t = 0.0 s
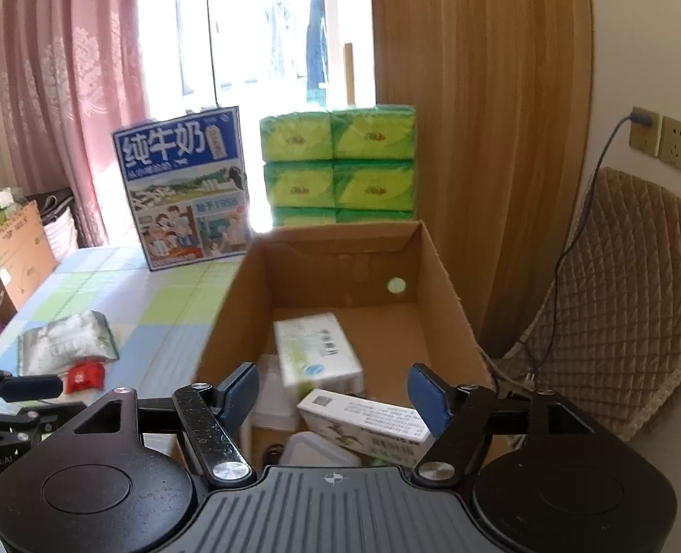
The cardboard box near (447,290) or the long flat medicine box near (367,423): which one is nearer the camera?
the long flat medicine box
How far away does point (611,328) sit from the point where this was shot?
20.4 inches
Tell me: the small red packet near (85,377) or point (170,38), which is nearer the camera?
the small red packet near (85,377)
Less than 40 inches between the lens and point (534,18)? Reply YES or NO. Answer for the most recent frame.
YES
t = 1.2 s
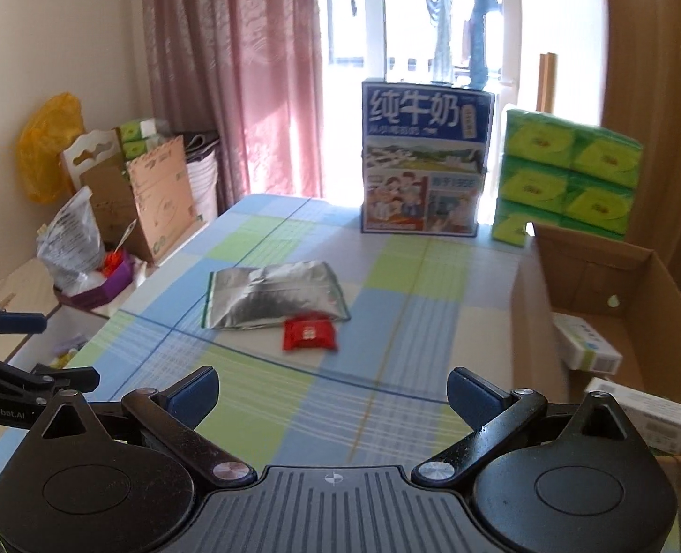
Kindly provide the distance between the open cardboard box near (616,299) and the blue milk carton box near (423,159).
15.4 inches
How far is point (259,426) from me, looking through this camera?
13.1 inches
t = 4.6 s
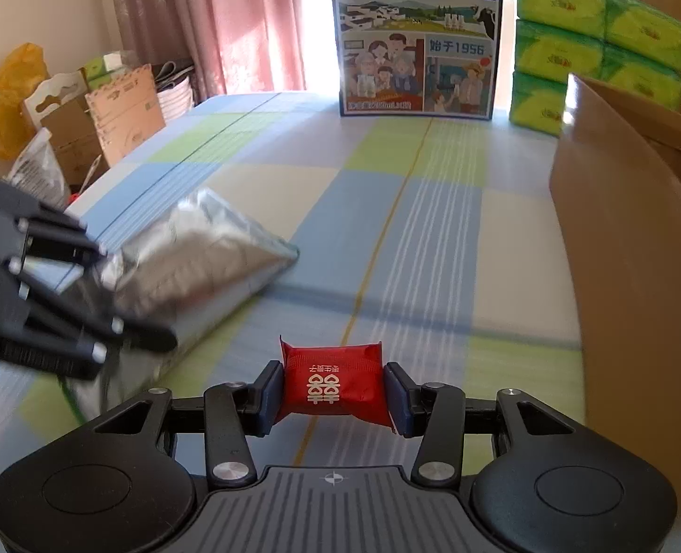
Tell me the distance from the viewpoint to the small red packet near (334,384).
5.1 inches
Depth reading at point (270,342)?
8.4 inches
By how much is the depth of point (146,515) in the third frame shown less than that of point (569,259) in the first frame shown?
24.2 inches
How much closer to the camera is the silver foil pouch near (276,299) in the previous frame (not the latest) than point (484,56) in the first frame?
3.5 inches
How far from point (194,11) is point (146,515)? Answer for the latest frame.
65.9 inches
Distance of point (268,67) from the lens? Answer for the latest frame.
51.7 inches
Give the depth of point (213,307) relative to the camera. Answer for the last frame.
8.1 inches
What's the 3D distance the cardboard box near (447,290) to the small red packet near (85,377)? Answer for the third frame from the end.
18.2 inches
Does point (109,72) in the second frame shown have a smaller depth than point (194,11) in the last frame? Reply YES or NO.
NO
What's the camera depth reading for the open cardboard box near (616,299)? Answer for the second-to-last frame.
16.2 inches
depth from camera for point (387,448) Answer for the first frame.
9.2 inches
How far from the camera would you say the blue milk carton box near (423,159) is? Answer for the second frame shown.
22.0 inches
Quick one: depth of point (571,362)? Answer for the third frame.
7.2 inches
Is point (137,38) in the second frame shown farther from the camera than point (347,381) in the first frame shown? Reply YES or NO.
YES
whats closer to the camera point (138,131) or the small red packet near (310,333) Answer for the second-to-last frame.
the small red packet near (310,333)
